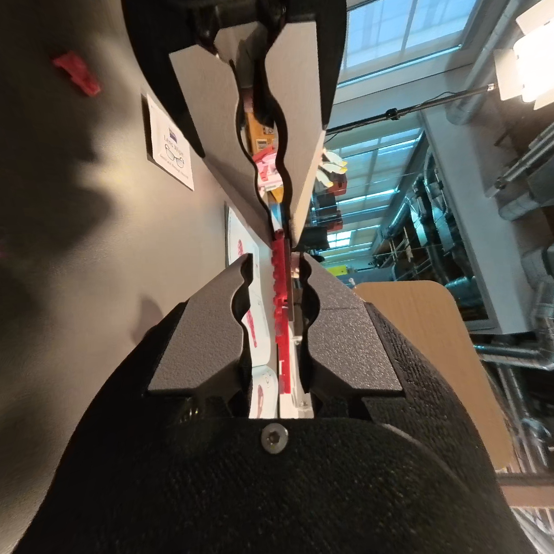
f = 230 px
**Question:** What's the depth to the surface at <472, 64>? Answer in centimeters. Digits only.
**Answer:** 288.6

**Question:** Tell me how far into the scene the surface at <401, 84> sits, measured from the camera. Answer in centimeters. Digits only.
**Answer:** 305.7

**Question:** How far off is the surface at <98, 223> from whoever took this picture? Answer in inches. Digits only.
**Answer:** 4.6

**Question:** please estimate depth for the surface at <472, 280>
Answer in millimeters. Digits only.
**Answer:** 3309

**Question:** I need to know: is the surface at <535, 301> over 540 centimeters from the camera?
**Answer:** Nope.

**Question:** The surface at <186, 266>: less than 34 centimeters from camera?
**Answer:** Yep.

